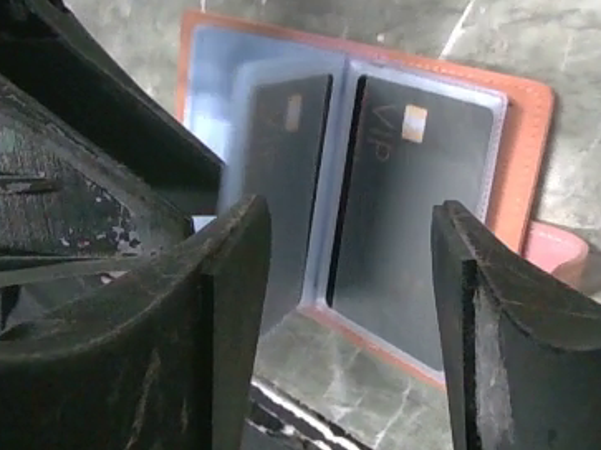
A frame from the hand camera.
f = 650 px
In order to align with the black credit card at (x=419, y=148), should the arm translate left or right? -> right
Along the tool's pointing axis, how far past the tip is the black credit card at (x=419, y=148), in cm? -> 4.5 cm
